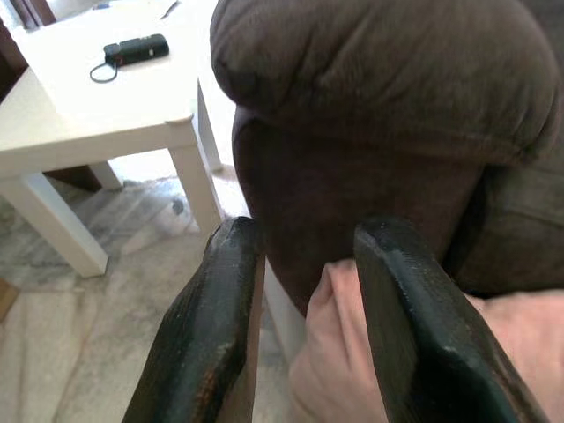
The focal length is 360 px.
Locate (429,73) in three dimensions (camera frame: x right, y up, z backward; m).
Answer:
(0.085, 0.081, -0.209)

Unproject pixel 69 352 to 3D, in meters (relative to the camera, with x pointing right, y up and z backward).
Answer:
(-0.421, -0.275, -0.692)

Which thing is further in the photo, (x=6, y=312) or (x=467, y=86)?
(x=6, y=312)

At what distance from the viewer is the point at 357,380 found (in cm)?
34.9

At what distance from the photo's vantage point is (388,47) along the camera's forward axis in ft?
0.67

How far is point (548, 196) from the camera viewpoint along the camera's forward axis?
316 millimetres

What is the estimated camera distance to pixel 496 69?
215mm

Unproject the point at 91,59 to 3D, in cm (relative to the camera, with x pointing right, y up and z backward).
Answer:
(-39.5, 31.0, -72.3)

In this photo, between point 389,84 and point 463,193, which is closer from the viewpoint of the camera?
point 389,84

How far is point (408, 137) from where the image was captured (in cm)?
23.5

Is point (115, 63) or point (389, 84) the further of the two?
point (115, 63)

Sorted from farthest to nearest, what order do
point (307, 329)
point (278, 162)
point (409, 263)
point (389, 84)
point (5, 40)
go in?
point (5, 40)
point (307, 329)
point (278, 162)
point (389, 84)
point (409, 263)

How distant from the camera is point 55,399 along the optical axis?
2.072 feet

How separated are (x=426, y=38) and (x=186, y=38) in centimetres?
69.4

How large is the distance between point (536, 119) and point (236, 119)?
0.730 ft

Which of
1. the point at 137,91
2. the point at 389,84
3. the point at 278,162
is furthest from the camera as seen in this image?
the point at 137,91

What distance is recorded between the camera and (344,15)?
200mm

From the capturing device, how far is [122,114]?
0.57 m

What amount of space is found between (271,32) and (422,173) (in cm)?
17.6

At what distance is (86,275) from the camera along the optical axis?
2.609 feet

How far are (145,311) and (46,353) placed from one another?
19.7 centimetres

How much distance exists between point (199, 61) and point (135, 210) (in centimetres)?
43.1

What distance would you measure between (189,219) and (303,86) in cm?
72.2
